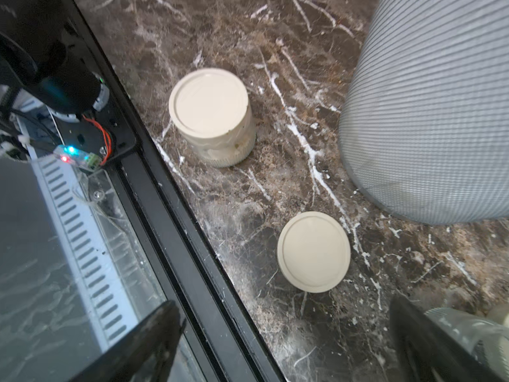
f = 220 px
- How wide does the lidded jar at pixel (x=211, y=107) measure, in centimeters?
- Approximately 7.4 cm.
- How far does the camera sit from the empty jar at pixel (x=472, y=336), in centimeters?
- Roughly 18.1 cm.
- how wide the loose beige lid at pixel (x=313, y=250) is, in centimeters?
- About 8.0 cm.
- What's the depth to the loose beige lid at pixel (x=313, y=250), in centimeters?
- Close to 23.4 cm.
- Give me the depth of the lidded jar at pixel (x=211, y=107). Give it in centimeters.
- Somewhere near 21.6 cm.
